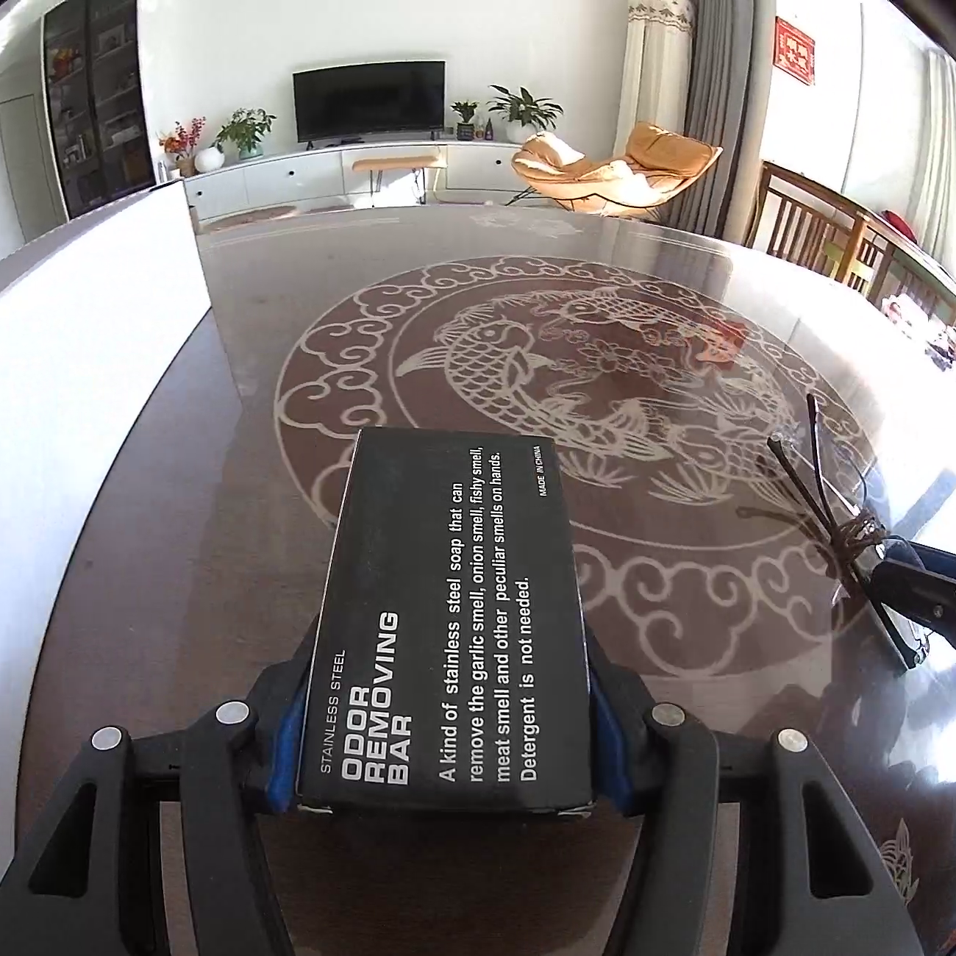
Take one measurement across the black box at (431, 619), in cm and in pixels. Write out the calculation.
Real size ≈ 5.7 cm
Edge pixels: (320, 617), (583, 624)
Size in the image = √((583 - 320)² + (624 - 617)²) = 263 px
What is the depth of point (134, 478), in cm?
16.7
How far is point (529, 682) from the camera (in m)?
0.09
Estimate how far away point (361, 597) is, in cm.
9.9
